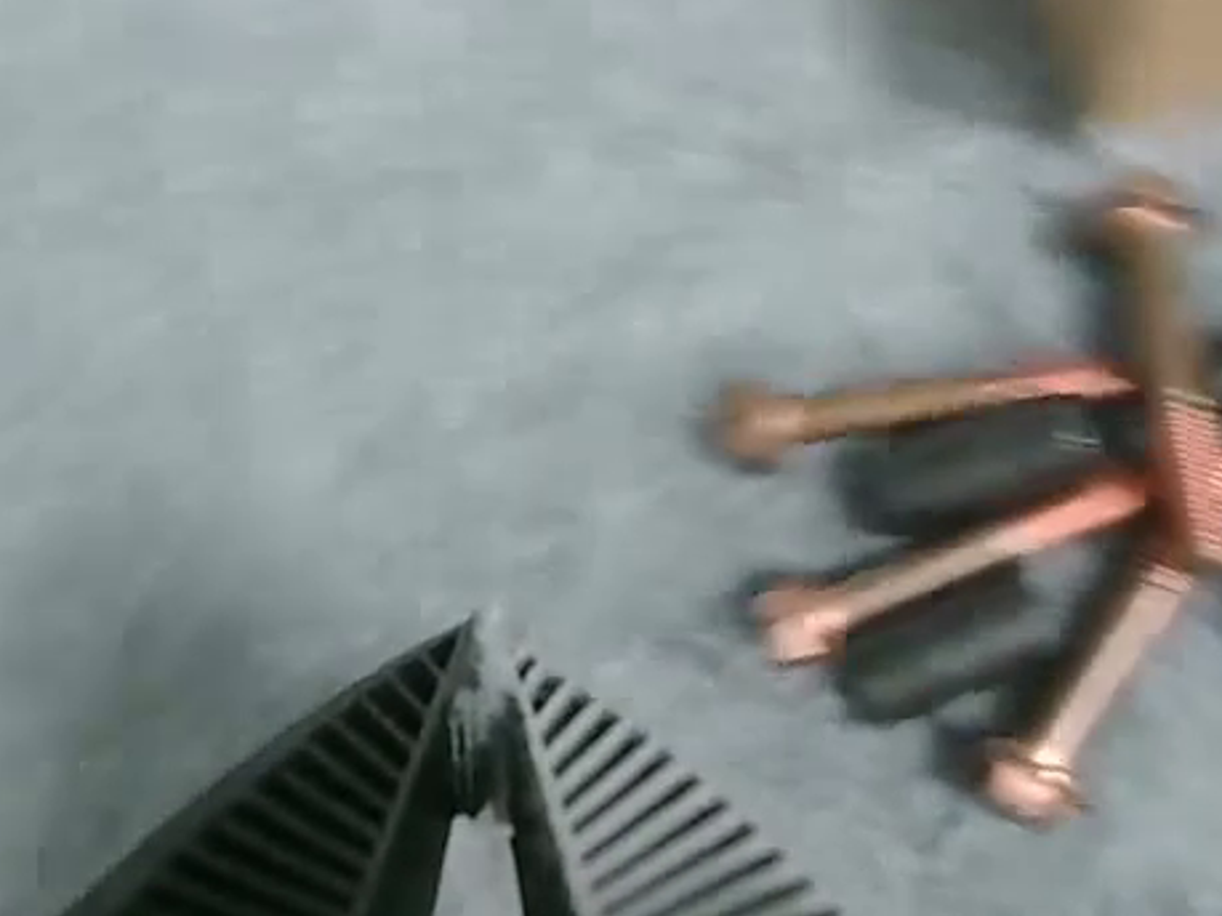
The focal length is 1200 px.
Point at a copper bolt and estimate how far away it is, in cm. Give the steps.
Position in the image: (805, 621)
Edge pixels: (766, 634), (1146, 505)
Apparent size = √((1146 − 766)² + (634 − 505)²) = 401 px
True size ≈ 6.9 cm
Distance from the camera = focal length × true size ÷ apparent size = 1200 × 6.9 ÷ 401 = 20.6 cm
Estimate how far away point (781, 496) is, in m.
0.24
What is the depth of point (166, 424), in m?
0.29
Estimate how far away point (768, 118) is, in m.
0.26
